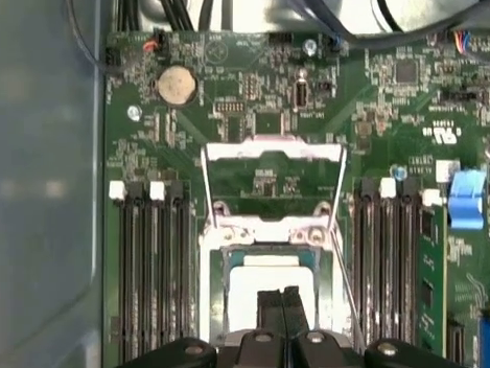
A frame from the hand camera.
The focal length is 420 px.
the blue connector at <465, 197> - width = 18 millimetres.
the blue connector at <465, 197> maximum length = 30 millimetres.
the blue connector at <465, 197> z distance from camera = 216 millimetres.
